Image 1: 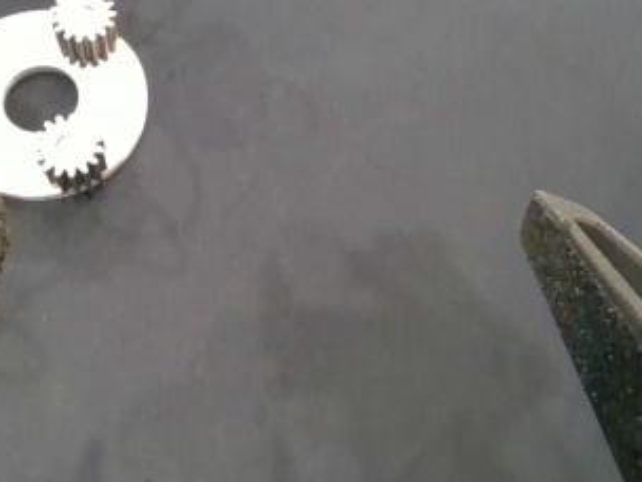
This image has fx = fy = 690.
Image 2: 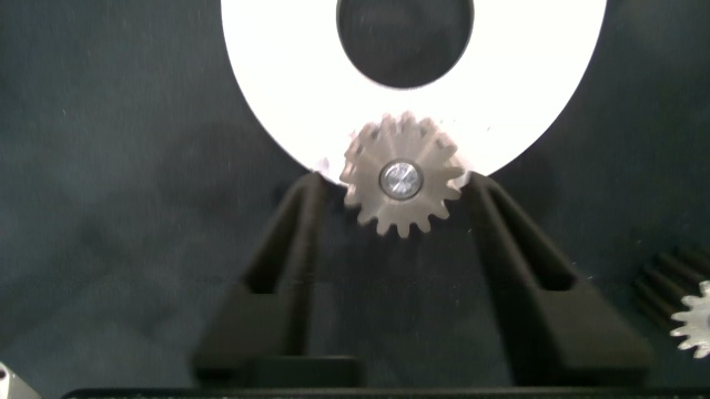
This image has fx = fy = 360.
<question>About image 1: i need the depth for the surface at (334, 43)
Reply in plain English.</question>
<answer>It's 0.481 m away.</answer>
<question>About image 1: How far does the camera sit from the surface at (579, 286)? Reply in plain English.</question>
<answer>Around 0.114 m.</answer>
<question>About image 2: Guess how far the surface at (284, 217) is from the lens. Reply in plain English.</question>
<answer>About 0.098 m.</answer>
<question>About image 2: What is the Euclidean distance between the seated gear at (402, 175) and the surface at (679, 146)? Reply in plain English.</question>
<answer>~0.119 m</answer>
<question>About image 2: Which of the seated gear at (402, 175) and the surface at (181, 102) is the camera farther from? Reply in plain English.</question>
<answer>The surface at (181, 102) lies farther out.</answer>
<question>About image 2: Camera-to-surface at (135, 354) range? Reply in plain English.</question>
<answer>Its depth is about 0.206 m.</answer>
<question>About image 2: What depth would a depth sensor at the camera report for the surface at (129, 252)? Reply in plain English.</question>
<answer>About 0.183 m from the camera.</answer>
